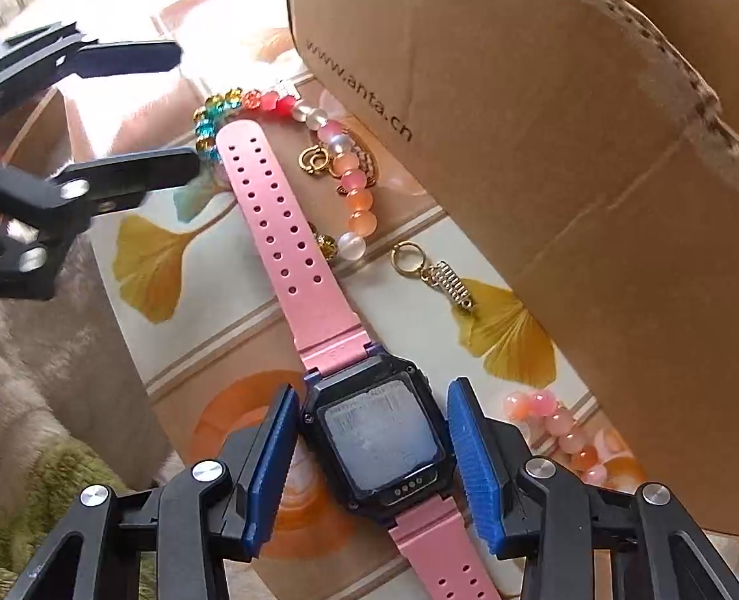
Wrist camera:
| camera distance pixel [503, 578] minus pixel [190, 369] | -3.3cm. |
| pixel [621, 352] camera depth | 12.4cm. |
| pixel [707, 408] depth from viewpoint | 9.4cm. |
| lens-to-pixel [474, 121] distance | 12.1cm. |
